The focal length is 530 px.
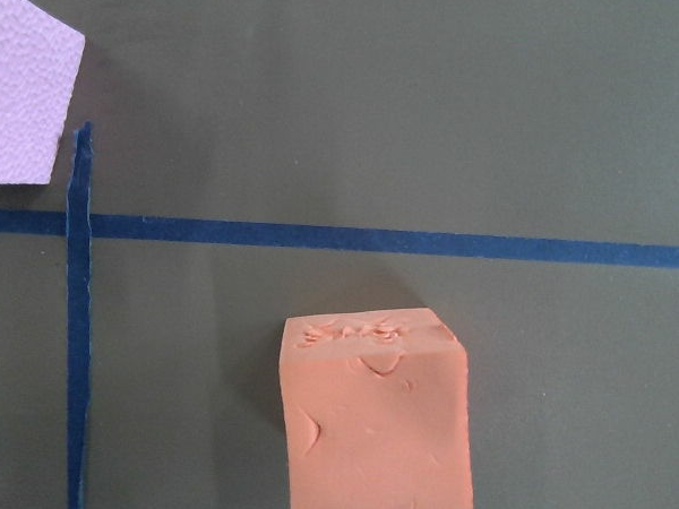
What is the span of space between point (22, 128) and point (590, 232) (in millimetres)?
226

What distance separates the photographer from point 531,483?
24.3 cm

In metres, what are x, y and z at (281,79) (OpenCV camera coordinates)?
(-0.024, -0.071, 0.213)

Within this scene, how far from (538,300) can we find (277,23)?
16.1 cm

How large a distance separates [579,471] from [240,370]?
0.164 meters

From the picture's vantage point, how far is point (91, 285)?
219mm

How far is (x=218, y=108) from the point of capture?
0.699 ft

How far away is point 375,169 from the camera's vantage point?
0.721 ft

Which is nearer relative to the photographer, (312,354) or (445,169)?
(312,354)

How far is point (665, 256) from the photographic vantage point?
0.763 feet

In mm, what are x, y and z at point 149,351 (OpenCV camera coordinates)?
(-80, 41, 224)

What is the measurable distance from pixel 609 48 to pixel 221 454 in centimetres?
24.1

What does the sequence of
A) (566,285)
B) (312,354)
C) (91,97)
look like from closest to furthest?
(312,354)
(91,97)
(566,285)

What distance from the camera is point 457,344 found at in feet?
0.574

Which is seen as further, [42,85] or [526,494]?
[526,494]

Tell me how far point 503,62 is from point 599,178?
6.5cm

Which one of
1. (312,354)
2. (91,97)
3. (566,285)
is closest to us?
(312,354)

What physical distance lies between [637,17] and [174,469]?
0.909 ft

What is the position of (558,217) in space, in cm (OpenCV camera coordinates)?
(9.5, -1.6, 22.7)

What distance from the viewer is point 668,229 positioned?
231 mm

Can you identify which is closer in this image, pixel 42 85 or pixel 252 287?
pixel 42 85

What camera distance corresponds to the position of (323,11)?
211mm

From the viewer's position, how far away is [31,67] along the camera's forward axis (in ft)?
0.571
